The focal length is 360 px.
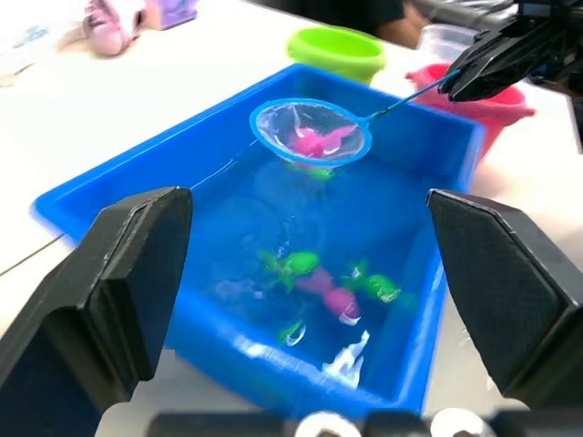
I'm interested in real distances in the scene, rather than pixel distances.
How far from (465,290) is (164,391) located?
0.150m

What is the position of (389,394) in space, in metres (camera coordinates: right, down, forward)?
(0.037, 0.066, 0.133)

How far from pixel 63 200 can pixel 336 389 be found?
0.158 metres

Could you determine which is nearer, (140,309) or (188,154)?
(140,309)

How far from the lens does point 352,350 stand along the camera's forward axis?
0.631ft

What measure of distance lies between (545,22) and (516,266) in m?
0.268

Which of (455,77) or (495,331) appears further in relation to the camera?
(455,77)

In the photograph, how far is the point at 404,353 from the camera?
14.0 cm

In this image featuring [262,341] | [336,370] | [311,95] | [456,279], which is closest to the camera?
[456,279]

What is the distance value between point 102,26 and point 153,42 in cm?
10.3

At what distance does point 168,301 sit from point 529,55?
11.22 inches

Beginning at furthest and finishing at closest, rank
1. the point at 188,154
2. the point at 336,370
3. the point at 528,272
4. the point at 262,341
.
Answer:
the point at 188,154 > the point at 336,370 > the point at 262,341 > the point at 528,272

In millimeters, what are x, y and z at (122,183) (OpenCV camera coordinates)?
(-98, -21, 209)

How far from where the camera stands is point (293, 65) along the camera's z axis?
0.333 meters

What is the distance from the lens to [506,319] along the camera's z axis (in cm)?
6.8

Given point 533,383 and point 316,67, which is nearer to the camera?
point 533,383

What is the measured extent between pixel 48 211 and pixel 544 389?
0.647ft

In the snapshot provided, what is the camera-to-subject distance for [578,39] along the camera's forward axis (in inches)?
9.53

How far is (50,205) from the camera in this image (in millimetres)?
174

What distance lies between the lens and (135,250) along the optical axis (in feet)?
0.202

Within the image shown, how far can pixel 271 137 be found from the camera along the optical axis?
0.253m

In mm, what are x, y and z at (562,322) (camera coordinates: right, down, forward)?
(43, 16, 56)

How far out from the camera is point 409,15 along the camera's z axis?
93.9cm
